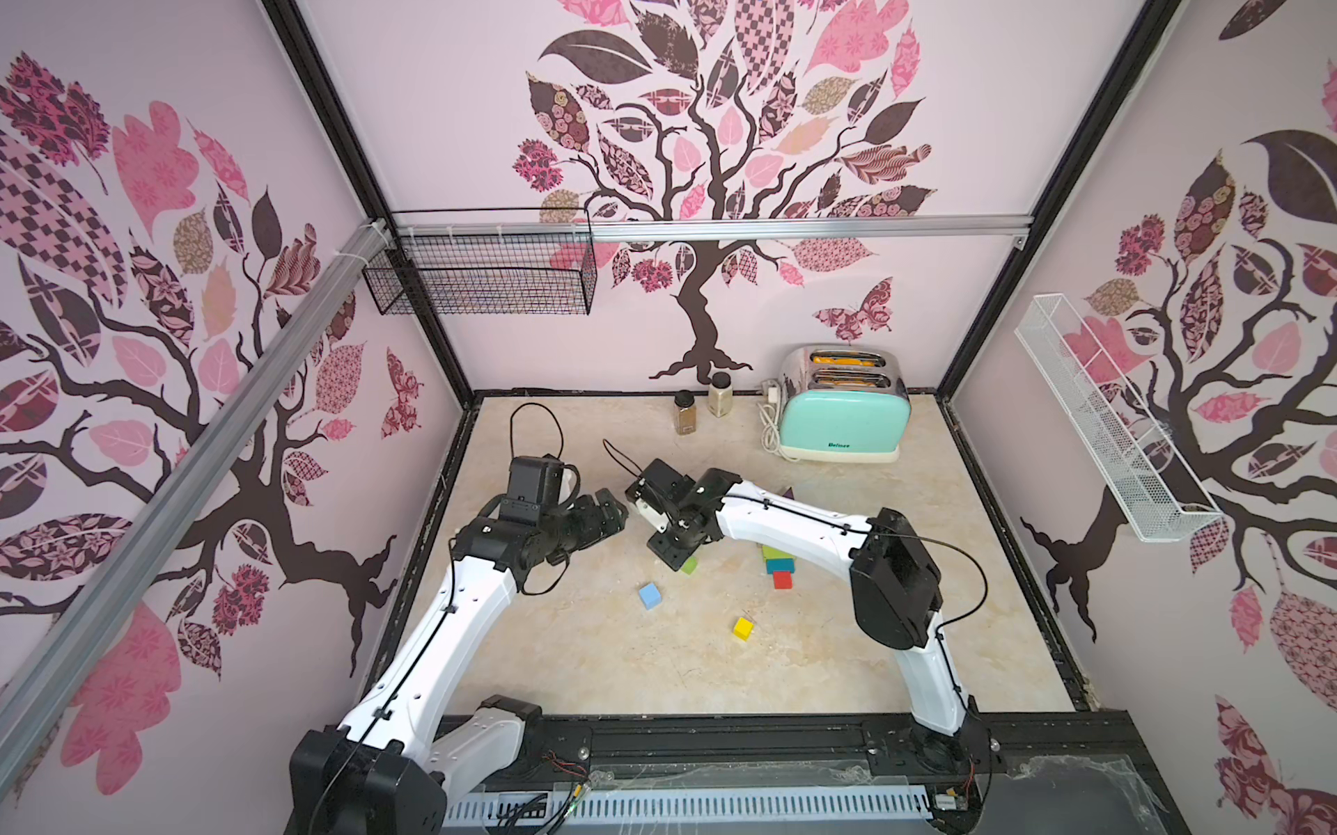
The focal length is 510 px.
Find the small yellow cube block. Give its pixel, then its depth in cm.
(744, 628), 85.7 cm
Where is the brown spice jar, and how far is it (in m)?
(686, 420), 1.127 m
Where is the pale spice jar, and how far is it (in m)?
(721, 390), 1.134 m
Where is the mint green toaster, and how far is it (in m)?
(850, 403), 1.002 m
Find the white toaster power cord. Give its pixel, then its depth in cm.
(771, 417), 107.8 cm
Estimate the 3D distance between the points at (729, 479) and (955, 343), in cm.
83.4
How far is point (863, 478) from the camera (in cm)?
108.4
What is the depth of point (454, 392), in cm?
122.4
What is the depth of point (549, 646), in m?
0.87
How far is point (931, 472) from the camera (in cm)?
109.1
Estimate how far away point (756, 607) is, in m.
0.90
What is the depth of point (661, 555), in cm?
78.9
